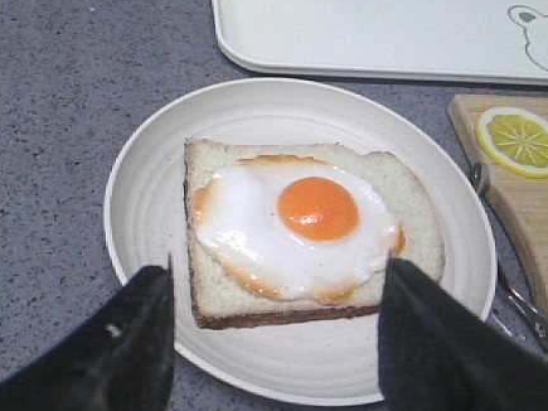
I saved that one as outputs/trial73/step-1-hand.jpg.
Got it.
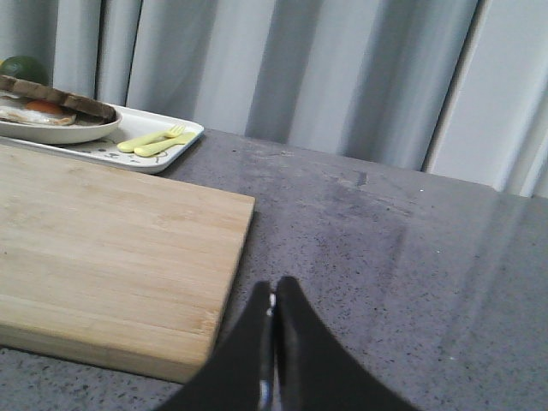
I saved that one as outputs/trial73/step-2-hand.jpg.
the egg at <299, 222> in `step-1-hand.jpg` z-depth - 311 mm
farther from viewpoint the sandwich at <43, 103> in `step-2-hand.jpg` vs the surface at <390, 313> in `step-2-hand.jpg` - The sandwich at <43, 103> in `step-2-hand.jpg`
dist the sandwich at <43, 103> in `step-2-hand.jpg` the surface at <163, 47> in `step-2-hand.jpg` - 276 mm
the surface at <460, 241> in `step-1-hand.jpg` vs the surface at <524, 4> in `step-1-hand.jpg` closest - The surface at <460, 241> in `step-1-hand.jpg`
